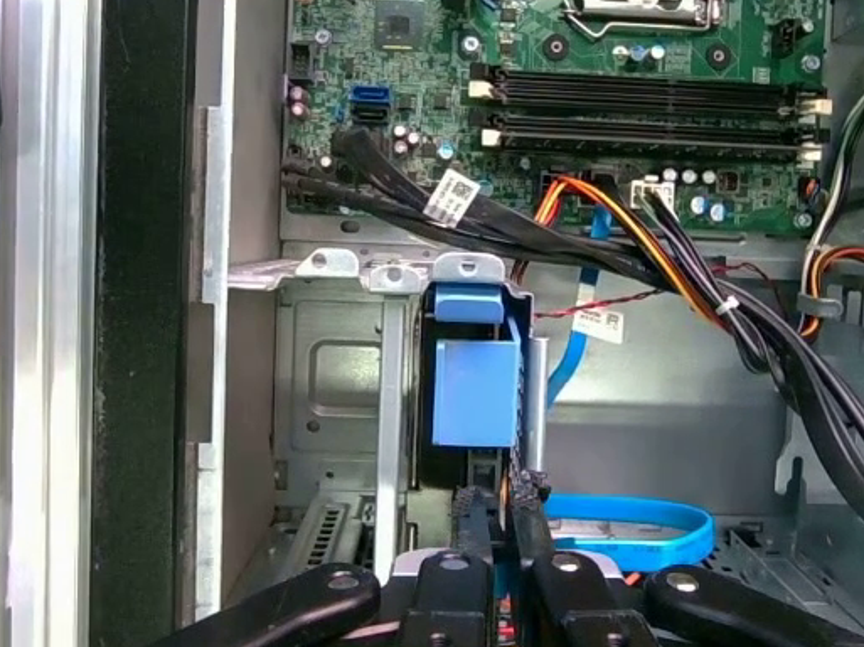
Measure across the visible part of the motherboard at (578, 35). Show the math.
True size ~ 24.2 cm
Opposite edges: (293, 32), (821, 39)
Size in pixels = sqrt((821 - 293)**2 + (39 - 32)**2) = 528 px
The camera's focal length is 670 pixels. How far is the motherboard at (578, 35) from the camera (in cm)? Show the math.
Distance = focal length * true size / size in pixels = 670 * 24.2 / 528 = 30.7 cm
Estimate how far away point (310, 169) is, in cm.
26.5
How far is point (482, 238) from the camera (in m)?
0.24
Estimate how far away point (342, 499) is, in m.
0.31
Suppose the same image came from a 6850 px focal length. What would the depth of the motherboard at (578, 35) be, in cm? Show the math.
Distance = focal length * true size / size in pixels = 6850 * 24.2 / 528 = 314.0 cm
